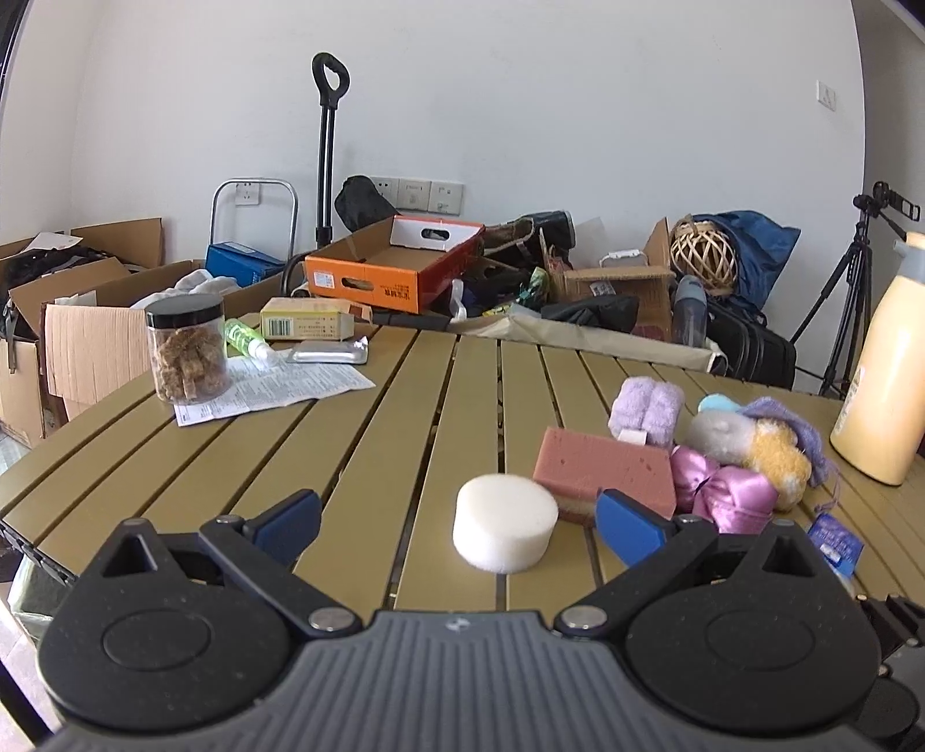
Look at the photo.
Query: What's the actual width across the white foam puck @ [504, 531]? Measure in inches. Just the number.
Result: 2.2
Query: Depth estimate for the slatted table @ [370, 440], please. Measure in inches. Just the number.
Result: 13.8
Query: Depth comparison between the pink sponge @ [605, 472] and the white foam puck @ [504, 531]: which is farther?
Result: pink sponge
